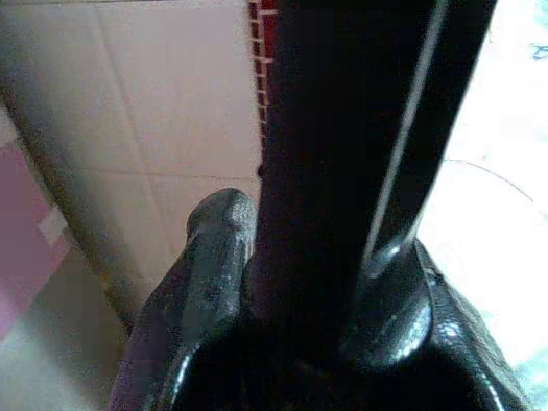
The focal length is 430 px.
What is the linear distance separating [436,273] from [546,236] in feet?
4.17

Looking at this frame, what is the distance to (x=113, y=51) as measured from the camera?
0.50 meters

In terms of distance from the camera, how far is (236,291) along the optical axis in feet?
0.21

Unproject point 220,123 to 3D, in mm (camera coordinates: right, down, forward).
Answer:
(-66, -102, 530)

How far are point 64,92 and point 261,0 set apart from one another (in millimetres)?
300

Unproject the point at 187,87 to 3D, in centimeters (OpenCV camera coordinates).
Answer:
(-10.4, -14.2, 50.7)

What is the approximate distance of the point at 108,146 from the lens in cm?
60.1

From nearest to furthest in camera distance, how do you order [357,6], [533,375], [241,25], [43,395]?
[357,6] → [241,25] → [43,395] → [533,375]

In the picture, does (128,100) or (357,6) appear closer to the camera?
(357,6)

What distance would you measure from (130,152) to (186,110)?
0.12m

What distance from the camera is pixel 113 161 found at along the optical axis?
0.62 meters

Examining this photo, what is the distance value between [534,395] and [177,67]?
2.931 ft

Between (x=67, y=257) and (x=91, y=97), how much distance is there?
8.61 inches

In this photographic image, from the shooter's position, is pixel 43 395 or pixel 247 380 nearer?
pixel 247 380

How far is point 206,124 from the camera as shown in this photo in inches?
21.14

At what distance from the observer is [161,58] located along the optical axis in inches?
19.27

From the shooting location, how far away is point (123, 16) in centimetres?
46.6

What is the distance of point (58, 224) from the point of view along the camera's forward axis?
0.56m

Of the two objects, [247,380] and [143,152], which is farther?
[143,152]

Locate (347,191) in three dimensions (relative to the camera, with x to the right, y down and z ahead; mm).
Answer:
(10, -2, 61)

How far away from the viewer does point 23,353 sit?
1.674ft

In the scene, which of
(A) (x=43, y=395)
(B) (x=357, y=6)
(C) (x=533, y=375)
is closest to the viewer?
(B) (x=357, y=6)
